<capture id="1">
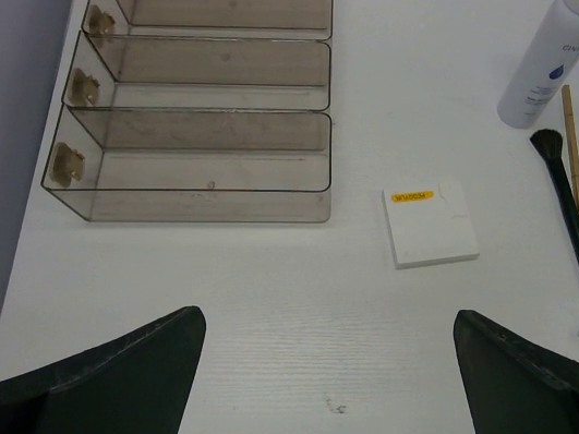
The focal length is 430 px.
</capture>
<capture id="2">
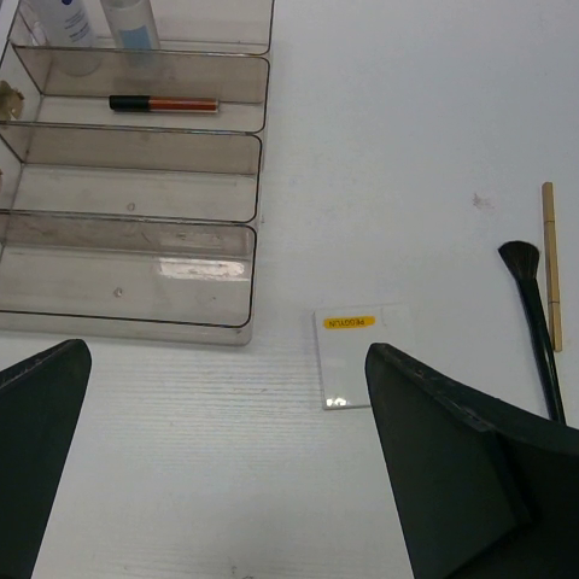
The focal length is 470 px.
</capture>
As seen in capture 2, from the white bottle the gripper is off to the right.
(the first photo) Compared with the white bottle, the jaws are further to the left in the image.
